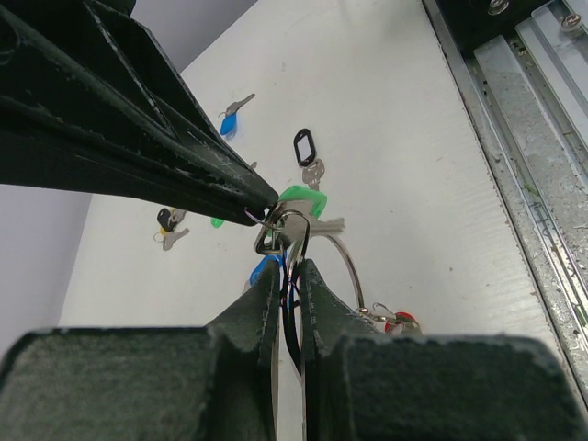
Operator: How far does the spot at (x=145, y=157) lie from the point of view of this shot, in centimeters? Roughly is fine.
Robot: 9cm
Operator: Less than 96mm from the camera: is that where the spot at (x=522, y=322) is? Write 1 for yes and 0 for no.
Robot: 0
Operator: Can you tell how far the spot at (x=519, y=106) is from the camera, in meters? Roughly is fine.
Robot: 0.24m
